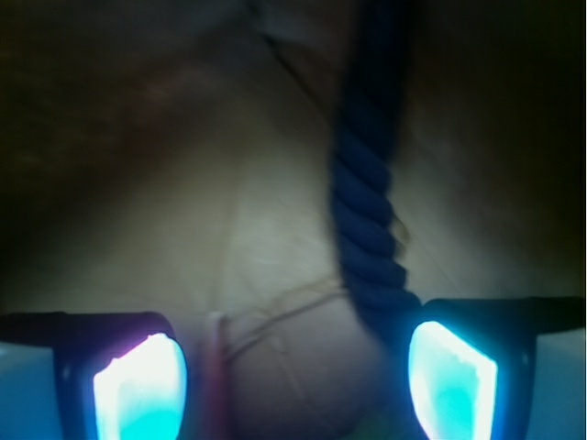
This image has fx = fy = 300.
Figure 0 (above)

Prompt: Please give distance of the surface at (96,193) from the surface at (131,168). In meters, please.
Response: 0.017m

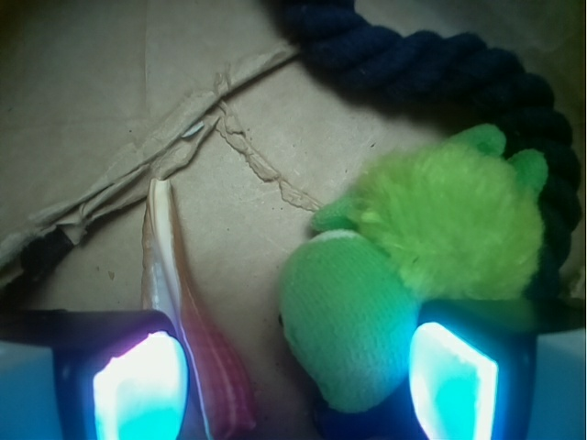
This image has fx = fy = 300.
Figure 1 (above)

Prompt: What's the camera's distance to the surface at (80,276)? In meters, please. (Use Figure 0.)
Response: 0.108m

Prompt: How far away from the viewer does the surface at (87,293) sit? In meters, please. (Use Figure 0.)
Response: 0.107m

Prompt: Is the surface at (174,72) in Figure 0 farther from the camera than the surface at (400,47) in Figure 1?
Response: yes

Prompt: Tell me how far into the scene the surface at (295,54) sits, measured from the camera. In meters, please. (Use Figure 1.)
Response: 0.094m

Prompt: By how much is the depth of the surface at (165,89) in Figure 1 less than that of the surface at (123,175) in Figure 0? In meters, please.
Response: 0.032m

